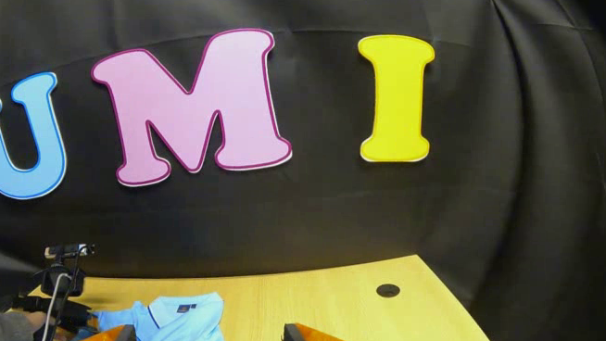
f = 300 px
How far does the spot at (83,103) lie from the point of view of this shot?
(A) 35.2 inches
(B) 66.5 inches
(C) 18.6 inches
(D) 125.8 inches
C
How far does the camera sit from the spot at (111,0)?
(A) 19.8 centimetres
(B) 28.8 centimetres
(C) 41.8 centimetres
C
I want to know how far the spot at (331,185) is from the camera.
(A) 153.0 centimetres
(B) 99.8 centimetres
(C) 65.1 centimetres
C
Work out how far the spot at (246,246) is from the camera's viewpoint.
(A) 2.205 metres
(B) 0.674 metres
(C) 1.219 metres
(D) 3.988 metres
B
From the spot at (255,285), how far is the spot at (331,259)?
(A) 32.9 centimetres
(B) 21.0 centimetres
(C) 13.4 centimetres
B
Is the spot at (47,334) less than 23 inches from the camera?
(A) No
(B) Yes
B
